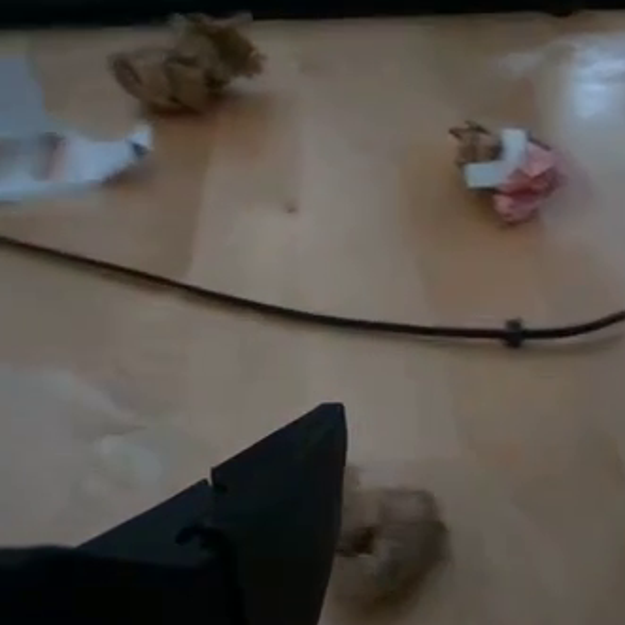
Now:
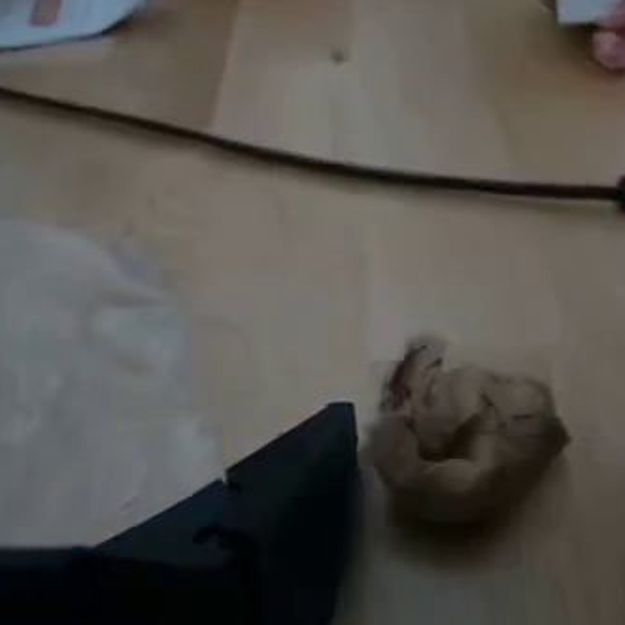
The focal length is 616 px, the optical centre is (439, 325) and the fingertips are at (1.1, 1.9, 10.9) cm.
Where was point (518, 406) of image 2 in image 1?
[405, 516]
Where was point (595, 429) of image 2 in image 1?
[474, 528]
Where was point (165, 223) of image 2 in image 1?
[148, 363]
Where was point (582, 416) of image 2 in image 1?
[465, 517]
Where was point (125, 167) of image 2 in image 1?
[116, 311]
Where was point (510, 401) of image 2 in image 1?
[400, 512]
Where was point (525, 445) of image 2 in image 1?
[414, 543]
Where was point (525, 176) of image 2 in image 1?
[437, 318]
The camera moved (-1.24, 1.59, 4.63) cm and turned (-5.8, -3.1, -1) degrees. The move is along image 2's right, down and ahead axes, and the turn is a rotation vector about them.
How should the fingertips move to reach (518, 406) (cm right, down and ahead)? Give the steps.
Match in image 1: (405, 516)
Lens distortion: small
With the camera's turn undone = (405, 516) rotated by (5.8, 3.1, 1) degrees = (436, 449)
Shift in x = 436 − 518 = -82 px
Pixels from centre = 436 − 439 = -3 px
Depth = (focal length × move right − pixels from centre × move ahead) ÷ shift = (616 × (-1.24) − (-3) × 4.63) ÷ (-82) = (-763.84 − (-13.89)) ÷ (-82) = -749.95 ÷ (-82) = 9.1 cm
Right of the camera = (x − centre x) × depth ÷ focal length = (518 − 439) × 9.1 ÷ 616 = 1.2 cm
Down from the camera = (y − centre y) × depth ÷ focal length = (406 − 325) × 9.1 ÷ 616 = 1.2 cm
Offset = (right, down, depth) − fingertips = (1.2, 1.2, 9.1) − (1.1, 1.9, 10.9) = (0.1, -0.7, -1.8) cm
Would the fingertips close on that exact spot? maybe
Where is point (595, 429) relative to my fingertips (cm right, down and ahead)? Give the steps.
Match in image 1: (474, 528)
Lens distortion: small
With the camera's turn undone = (474, 528) rotated by (5.8, 3.1, 1) degrees = (503, 462)
Shift in x = 503 − 595 = -92 px
Pixels from centre = 503 − 439 = 64 px
Depth = (focal length × move right − pixels from centre × move ahead) ÷ shift = (616 × (-1.24) − 64 × 4.63) ÷ (-92) = (-763.84 − 296.32) ÷ (-92) = -1060.16 ÷ (-92) = 11.5 cm
Right of the camera = (x − centre x) × depth ÷ focal length = (595 − 439) × 11.5 ÷ 616 = 2.9 cm
Down from the camera = (y − centre y) × depth ÷ focal length = (429 − 325) × 11.5 ÷ 616 = 1.9 cm
Offset = (right, down, depth) − fingertips = (2.9, 1.9, 11.5) − (1.1, 1.9, 10.9) = (1.8, 0.0, 0.6) cm
Would the fingertips close on that exact spot? maybe
